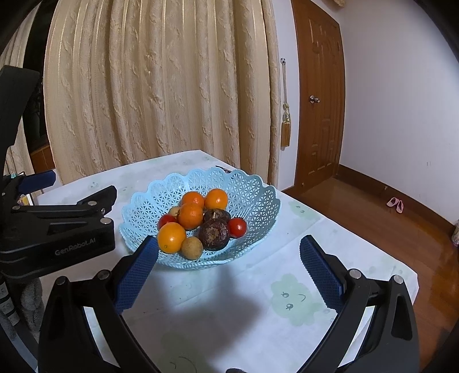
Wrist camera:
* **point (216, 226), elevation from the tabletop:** 3 centimeters
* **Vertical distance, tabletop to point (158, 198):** 3 centimeters
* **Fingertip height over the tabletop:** 8 centimeters
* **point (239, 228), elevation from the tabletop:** 2 centimeters
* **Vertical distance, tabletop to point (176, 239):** 3 centimeters
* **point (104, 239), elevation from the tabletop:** 12 centimeters
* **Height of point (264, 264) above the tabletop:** 0 centimeters
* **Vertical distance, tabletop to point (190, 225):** 2 centimeters
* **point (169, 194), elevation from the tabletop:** 3 centimeters
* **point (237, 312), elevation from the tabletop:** 0 centimeters
